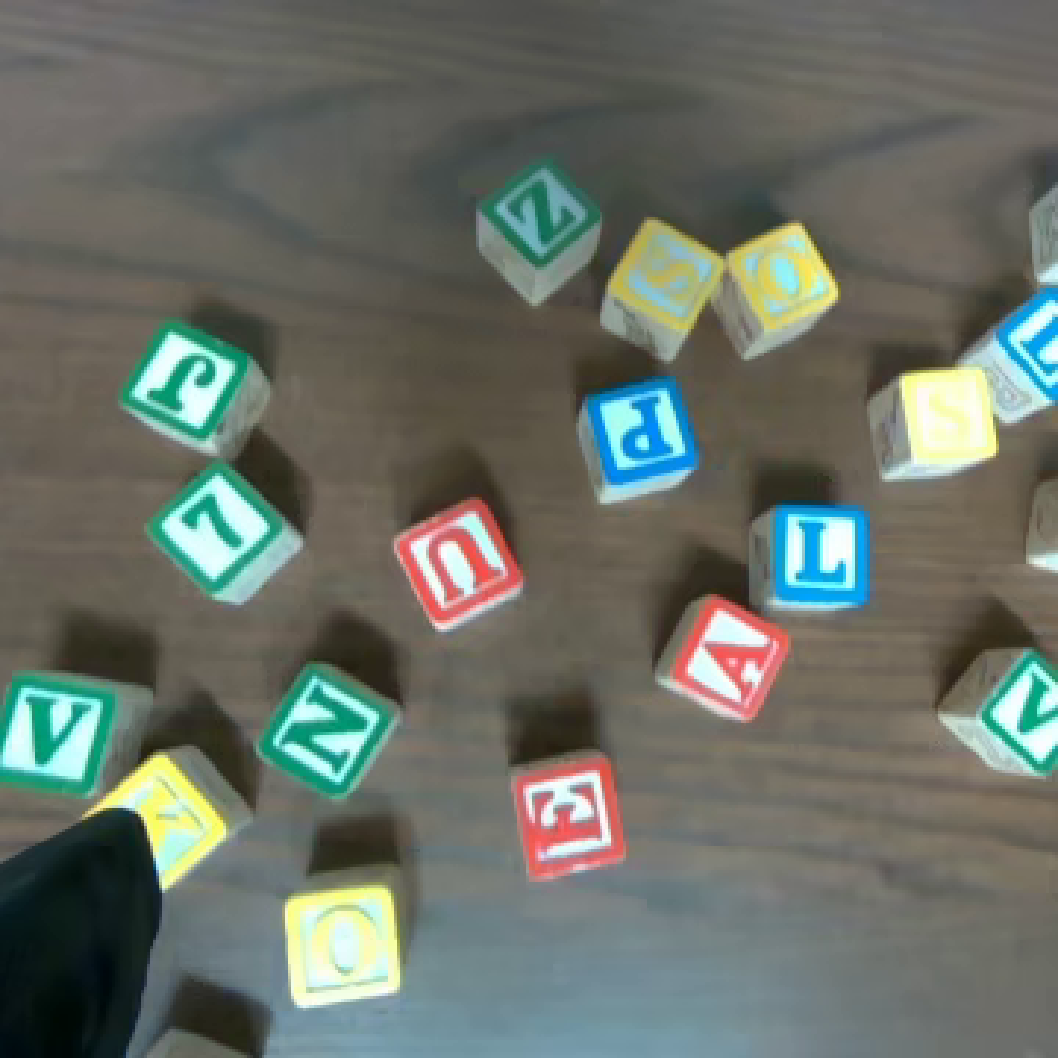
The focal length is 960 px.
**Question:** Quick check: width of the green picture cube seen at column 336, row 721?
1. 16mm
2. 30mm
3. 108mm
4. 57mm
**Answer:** 2. 30mm

